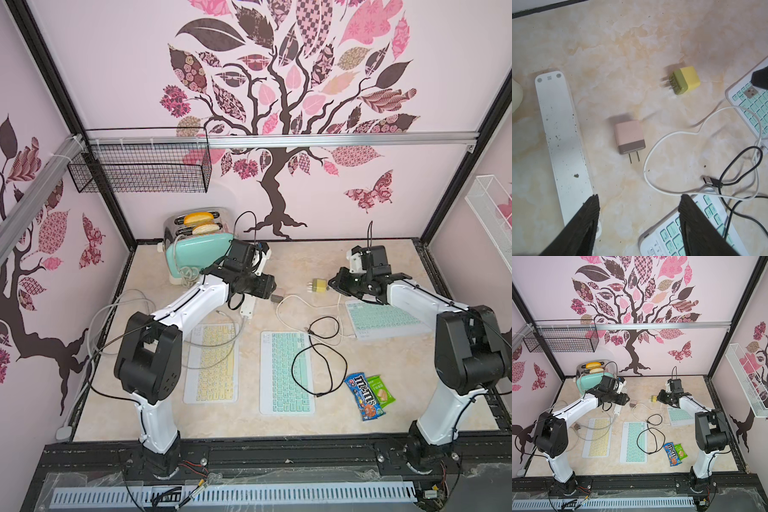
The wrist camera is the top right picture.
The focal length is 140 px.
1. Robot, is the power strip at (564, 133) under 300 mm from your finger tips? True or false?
True.
